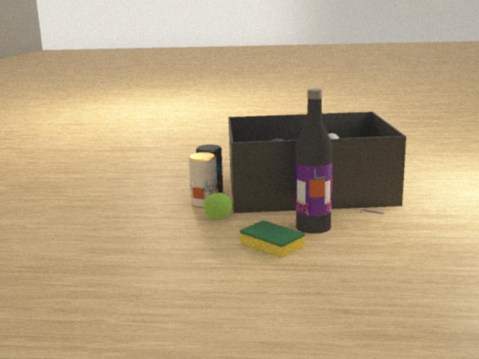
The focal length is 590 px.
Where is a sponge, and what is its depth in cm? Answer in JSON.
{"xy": [272, 238], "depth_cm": 116.3}
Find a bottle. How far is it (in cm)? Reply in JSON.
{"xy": [313, 170], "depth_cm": 121.4}
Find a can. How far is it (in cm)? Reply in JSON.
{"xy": [202, 177], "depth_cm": 140.2}
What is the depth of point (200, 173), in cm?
139.9
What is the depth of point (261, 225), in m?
1.231
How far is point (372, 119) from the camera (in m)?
1.625
